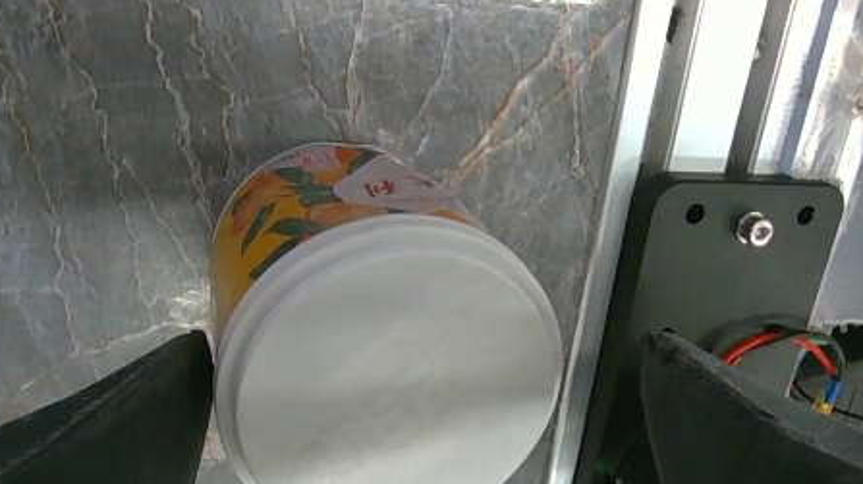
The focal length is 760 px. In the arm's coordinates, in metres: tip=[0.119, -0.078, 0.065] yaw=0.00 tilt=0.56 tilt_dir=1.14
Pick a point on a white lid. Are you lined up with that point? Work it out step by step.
White lid: pixel (389, 361)
Spot straight below the gripper: (424, 361)
Gap right in the picture ≈ -0.009 m
Gap up in the picture ≈ 0.008 m
Picture right, in the arm's axes = (cos(yaw), sin(yaw)) = (cos(0.00), sin(0.00)) = (1.000, 0.000)
Picture up, in the arm's axes = (-sin(yaw), cos(yaw)) = (0.000, 1.000)
Move = gap right × picture right + gap up × picture up = -0.009 × (1.000, 0.000) + 0.008 × (0.000, 1.000) = (-0.009, 0.008) m
New position = tip + move = (0.119, -0.078) + (-0.009, 0.008) = (0.110, -0.070) m
Distance to move = √((-0.009)² + 0.008²) = 0.012 m
Lined up (within 0.02 m)? 0.012 < 0.02, so yes
